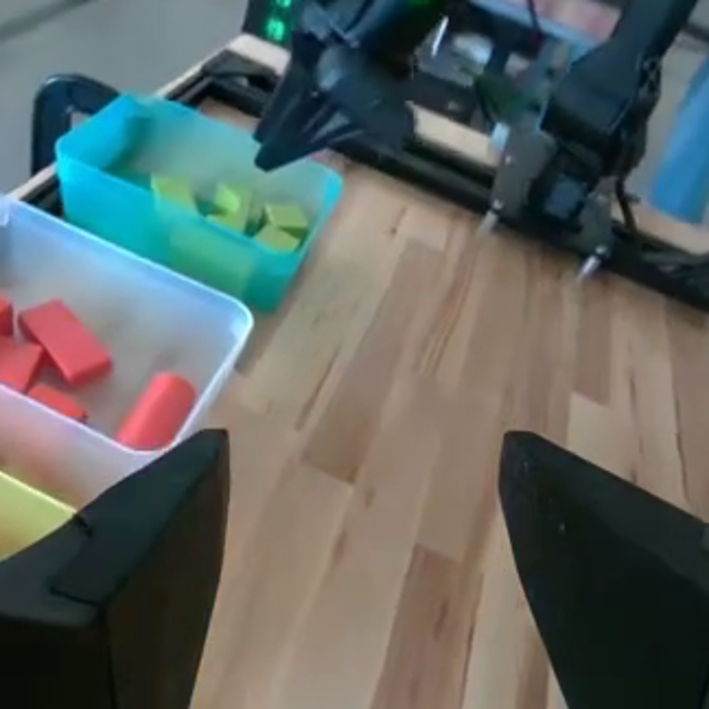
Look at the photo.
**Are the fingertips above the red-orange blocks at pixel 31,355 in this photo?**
No.

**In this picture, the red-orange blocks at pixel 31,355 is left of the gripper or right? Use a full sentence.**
In the photo, the red-orange blocks at pixel 31,355 is found to the left of the gripper.

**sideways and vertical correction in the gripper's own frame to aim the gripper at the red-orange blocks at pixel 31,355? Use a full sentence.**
The alignment correction needed for the red-orange blocks at pixel 31,355 in the gripper's frame is 6.9 inches left and 3.6 inches down.

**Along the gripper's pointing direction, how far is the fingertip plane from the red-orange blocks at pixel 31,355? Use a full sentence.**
The fingertips would draw level with the red-orange blocks at pixel 31,355 after a forward move of 11.2 inches.

